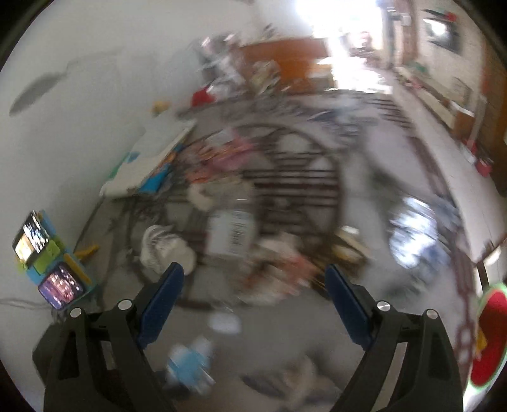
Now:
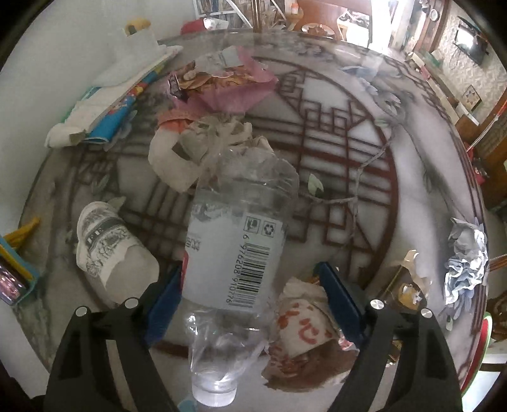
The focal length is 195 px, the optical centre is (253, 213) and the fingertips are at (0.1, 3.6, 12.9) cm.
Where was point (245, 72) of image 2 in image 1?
[236, 145]
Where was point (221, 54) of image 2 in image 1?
[222, 134]
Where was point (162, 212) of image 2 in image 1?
[197, 228]
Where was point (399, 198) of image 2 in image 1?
[344, 200]
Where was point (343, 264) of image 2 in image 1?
[301, 243]
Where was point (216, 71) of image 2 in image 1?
[219, 147]
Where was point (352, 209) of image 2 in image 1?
[307, 212]
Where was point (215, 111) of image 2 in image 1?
[221, 171]
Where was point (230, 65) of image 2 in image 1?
[227, 140]
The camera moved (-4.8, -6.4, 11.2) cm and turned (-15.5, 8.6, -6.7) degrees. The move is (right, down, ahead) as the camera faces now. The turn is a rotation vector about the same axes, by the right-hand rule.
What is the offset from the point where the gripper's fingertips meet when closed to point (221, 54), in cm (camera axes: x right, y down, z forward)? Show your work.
Match in image 1: (222, 134)
Lens distortion: too large to triangulate
Estimated depth ≈ 15.4 cm
Right of the camera ≈ -3.5 cm
Down from the camera ≈ -17.1 cm
Offset = (right, down, depth) - fingertips = (-3.5, -17.1, 15.4) - (0.1, 3.6, 12.9) = (-3.6, -20.7, 2.5) cm
Is that point where the fingertips would close? no
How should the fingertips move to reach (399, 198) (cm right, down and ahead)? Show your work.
Match in image 1: (344, 200)
Lens distortion: too large to triangulate
Estimated depth ≈ 15.6 cm
Right of the camera ≈ 14.7 cm
Down from the camera ≈ -1.5 cm
Offset = (right, down, depth) - fingertips = (14.7, -1.5, 15.6) - (0.1, 3.6, 12.9) = (14.6, -5.1, 2.7) cm
Is that point where the fingertips would close? no
